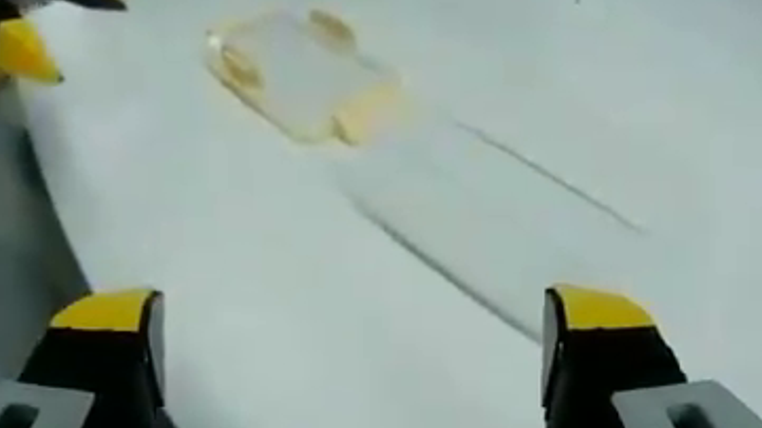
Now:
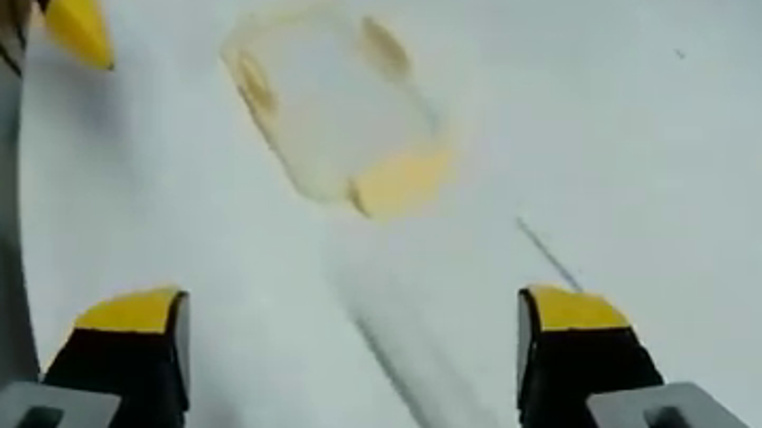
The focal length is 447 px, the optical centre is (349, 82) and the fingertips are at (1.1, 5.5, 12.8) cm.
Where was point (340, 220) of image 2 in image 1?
[331, 152]
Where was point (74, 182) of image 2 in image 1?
[99, 175]
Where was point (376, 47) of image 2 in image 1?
[323, 28]
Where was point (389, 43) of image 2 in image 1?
[334, 23]
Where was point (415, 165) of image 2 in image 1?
[380, 105]
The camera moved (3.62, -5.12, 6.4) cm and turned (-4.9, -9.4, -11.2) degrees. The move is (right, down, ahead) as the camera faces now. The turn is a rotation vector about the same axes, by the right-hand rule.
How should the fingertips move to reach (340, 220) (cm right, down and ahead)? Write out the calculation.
Match in image 1: (331, 152)
Lens distortion: small
Without the rotation = (331, 152) rotated by (4.9, 9.4, 11.2) degrees = (394, 116)
Shift in y = 116 - 220 = -104 px
Pixels from centre = 116 - 82 = 34 px
Depth = (focal length * move down - pixels from centre * move ahead) / shift = (447 * (-5.12) - 34 * 6.4) / (-104) = (-2288.64 - 217.6) / (-104) = -2506.24 / (-104) = 24.1 cm
Right of the camera: about -0.5 cm
Down from the camera: about 7.7 cm
Offset = (right, down, depth) - fingertips = (-0.5, 7.7, 24.1) - (1.1, 5.5, 12.8) = (-1.6, 2.2, 11.3) cm
Is that point where the fingertips would close? no
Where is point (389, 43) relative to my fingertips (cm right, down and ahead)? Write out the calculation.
Match in image 1: (334, 23)
Lens distortion: small
Without the rotation = (334, 23) rotated by (4.9, 9.4, 11.2) degrees = (424, -12)
Shift in y = -12 - 43 = -55 px
Pixels from centre = -12 - 82 = -94 px
Depth = (focal length * move down - pixels from centre * move ahead) / shift = (447 * (-5.12) - (-94) * 6.4) / (-55) = (-2288.64 - (-601.6)) / (-55) = -1687.04 / (-55) = 30.7 cm
Right of the camera = (x - centre x) * depth / focal length = (389 - 349) * 30.7 / 447 = 2.7 cm
Down from the camera = (y - centre y) * depth / focal length = (43 - 82) * 30.7 / 447 = -2.7 cm
Offset = (right, down, depth) - fingertips = (2.7, -2.7, 30.7) - (1.1, 5.5, 12.8) = (1.6, -8.2, 17.9) cm
Is that point where the fingertips would close? no
